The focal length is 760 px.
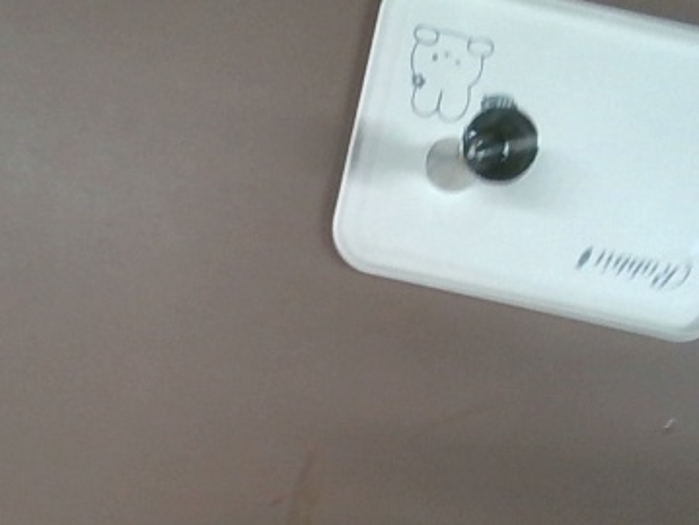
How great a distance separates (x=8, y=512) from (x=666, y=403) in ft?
1.741

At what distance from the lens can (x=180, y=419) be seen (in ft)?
1.878

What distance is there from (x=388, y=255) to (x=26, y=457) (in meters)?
0.325

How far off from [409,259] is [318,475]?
0.602 ft

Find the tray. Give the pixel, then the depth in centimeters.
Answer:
(614, 92), 60.5 centimeters

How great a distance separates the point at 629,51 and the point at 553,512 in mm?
359

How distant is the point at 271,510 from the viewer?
58.1 centimetres

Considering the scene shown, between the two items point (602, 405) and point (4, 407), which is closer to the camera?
point (4, 407)

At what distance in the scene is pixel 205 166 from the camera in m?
0.573

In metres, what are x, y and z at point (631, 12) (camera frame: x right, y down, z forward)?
(0.206, -0.182, 0.606)

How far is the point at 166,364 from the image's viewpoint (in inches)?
22.48

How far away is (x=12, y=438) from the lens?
55.7 cm

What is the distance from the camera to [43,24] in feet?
1.830

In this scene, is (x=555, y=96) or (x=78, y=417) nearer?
(x=78, y=417)

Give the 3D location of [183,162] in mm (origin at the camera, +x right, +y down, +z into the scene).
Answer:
(-126, -75, 571)

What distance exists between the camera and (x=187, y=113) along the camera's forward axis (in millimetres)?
571

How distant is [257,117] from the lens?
1.893ft
